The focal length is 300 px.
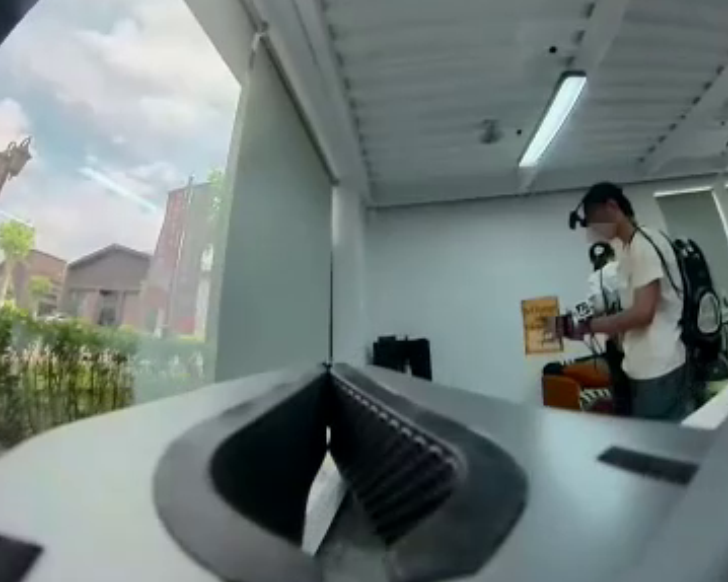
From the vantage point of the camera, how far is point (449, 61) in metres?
1.785

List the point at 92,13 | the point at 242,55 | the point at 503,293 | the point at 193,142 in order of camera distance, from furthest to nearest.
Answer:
the point at 503,293 > the point at 242,55 > the point at 193,142 > the point at 92,13

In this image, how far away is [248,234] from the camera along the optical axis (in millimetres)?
1148

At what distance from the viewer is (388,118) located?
2398 mm

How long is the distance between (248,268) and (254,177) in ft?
1.332

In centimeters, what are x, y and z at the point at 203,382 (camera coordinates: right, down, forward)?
(-48.5, 30.4, 88.9)

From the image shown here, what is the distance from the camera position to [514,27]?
1466mm

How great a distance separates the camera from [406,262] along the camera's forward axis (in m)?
3.715

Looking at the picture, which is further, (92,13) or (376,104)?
(376,104)

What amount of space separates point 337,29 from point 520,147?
2.314m

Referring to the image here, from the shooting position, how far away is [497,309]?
349.0 centimetres

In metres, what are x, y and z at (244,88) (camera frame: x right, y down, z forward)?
(-0.511, -0.866, 1.058)

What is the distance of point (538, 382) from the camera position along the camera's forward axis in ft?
10.894

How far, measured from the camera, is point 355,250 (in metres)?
2.835

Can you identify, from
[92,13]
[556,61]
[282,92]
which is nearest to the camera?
[92,13]

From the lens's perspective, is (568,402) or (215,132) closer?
(215,132)

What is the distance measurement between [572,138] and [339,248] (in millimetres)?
2768

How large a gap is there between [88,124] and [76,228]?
0.236 metres

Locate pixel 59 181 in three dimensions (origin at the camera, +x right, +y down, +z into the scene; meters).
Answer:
(-0.605, -0.184, 0.406)

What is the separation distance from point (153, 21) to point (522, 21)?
2144mm

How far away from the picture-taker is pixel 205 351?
88.7 centimetres

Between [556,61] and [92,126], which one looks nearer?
[92,126]

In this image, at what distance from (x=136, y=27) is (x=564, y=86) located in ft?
7.781
